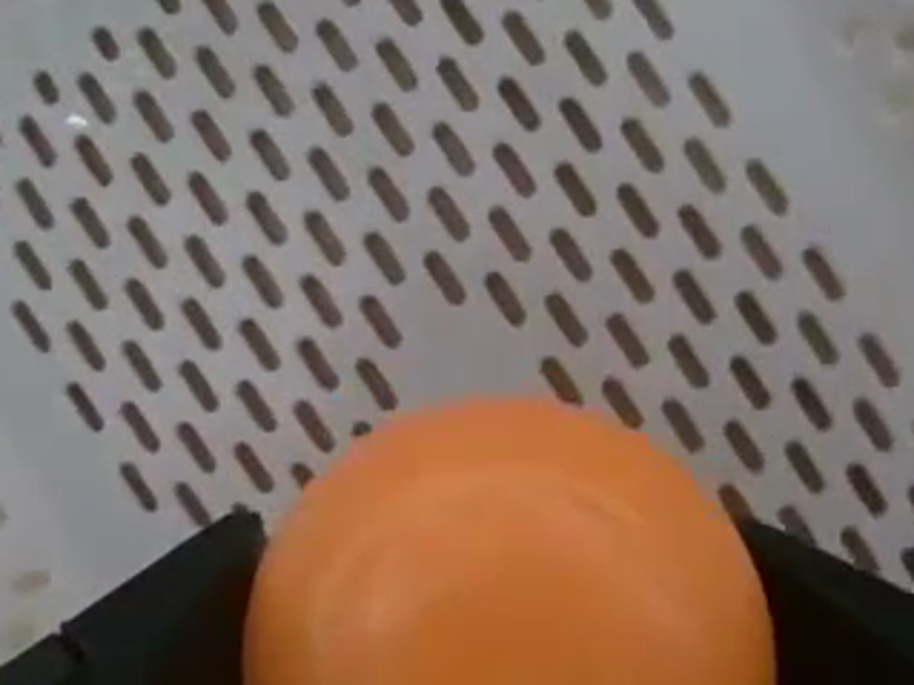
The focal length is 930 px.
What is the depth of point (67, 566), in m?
0.137
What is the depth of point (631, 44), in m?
0.125
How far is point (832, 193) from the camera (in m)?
0.125
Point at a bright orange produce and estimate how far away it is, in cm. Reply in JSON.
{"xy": [505, 649], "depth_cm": 6.9}
